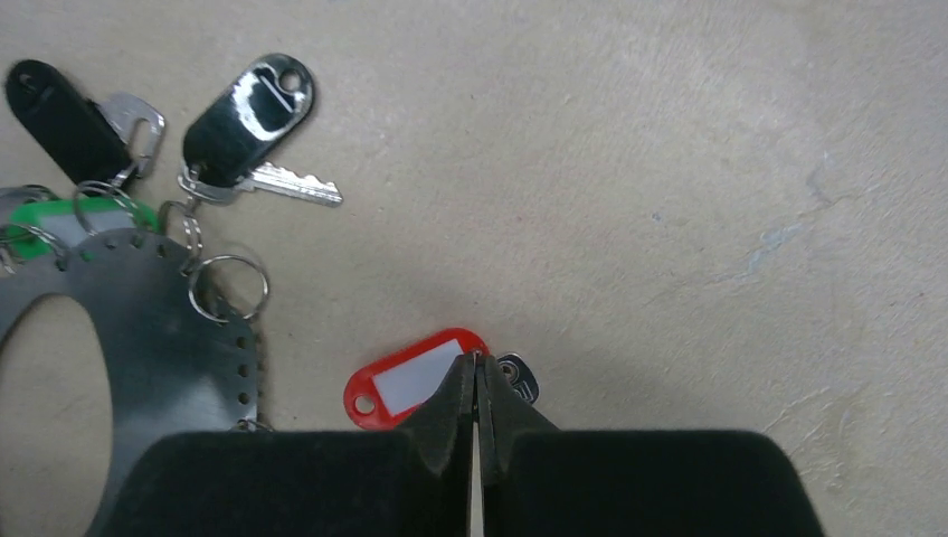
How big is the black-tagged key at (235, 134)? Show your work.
True size ≈ 5.1 cm
Opposite edges: (192, 180), (302, 64)
Size in pixels = √((302 − 192)² + (180 − 64)²) = 160 px
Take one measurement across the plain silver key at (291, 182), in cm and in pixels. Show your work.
True size ≈ 3.0 cm
Opposite edges: (248, 175), (339, 191)
Size in pixels = √((339 − 248)² + (191 − 175)²) = 92 px
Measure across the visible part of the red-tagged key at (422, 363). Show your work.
True size ≈ 4.9 cm
Opposite edges: (350, 418), (467, 330)
Size in pixels = √((467 − 350)² + (418 − 330)²) = 146 px
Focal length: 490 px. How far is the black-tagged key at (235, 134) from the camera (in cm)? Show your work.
Depth = focal length × true size ÷ size in pixels = 490 × 5.1 ÷ 160 = 15.6 cm
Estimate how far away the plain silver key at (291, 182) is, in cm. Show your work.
Depth = focal length × true size ÷ size in pixels = 490 × 3.0 ÷ 92 = 16.0 cm
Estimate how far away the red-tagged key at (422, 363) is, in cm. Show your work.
Depth = focal length × true size ÷ size in pixels = 490 × 4.9 ÷ 146 = 16.4 cm
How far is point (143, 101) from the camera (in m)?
0.15
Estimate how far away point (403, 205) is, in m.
0.15
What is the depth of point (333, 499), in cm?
3.2
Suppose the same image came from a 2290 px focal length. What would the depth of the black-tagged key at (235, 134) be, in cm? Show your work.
Depth = focal length × true size ÷ size in pixels = 2290 × 5.1 ÷ 160 = 73.0 cm
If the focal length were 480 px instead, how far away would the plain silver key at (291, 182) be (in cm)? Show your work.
Depth = focal length × true size ÷ size in pixels = 480 × 3.0 ÷ 92 = 15.7 cm
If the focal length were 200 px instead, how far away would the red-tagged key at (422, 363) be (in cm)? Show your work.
Depth = focal length × true size ÷ size in pixels = 200 × 4.9 ÷ 146 = 6.7 cm
